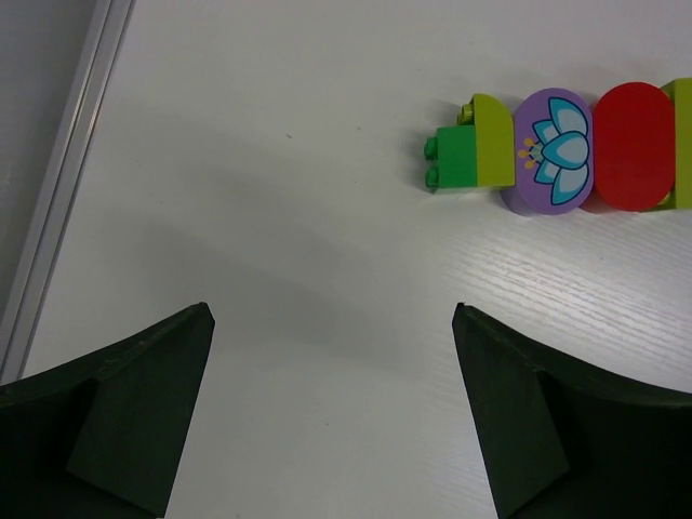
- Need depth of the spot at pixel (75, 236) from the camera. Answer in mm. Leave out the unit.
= 274
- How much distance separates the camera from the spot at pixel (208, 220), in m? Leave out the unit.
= 0.264
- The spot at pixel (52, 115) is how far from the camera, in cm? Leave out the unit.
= 27.3
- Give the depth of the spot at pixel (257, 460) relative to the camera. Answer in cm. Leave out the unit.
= 26.8
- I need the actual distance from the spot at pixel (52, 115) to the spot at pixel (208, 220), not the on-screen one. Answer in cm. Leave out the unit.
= 12.7
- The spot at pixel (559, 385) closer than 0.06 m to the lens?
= no
